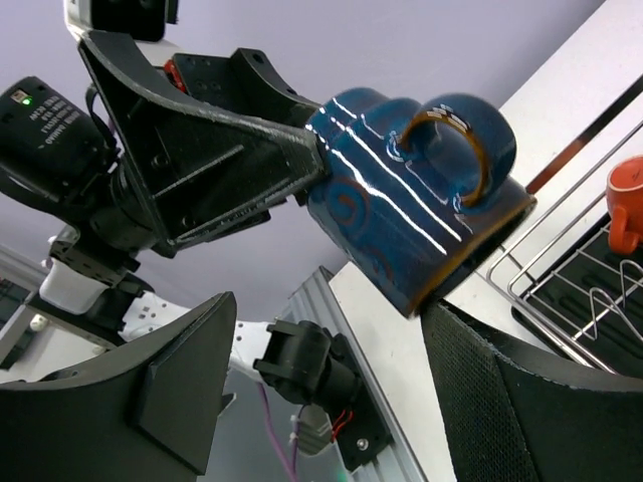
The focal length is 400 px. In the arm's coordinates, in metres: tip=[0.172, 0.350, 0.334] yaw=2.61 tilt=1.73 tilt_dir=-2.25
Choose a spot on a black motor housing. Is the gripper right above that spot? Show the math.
Black motor housing: at (45, 121)
Spot straight below the gripper: below the image
Offset right in the image ≈ -0.107 m
Offset up in the image ≈ 0.121 m
Image right, in the arm's axes = (cos(yaw), sin(yaw)) = (cos(2.61), sin(2.61)) = (-0.862, 0.507)
Image up, in the arm's axes = (-sin(yaw), cos(yaw)) = (-0.507, -0.862)
Move = offset right × image right + offset up × image up = -0.107 × (-0.862, 0.507) + 0.121 × (-0.507, -0.862) = (0.031, -0.159) m
Target = tip + move = (0.172, 0.350) + (0.031, -0.159) = (0.203, 0.191) m
Length of the move = √(0.031² + (-0.159)²) = 0.162 m
Lined up (within 0.02 m)? 0.162 ≥ 0.02, so no
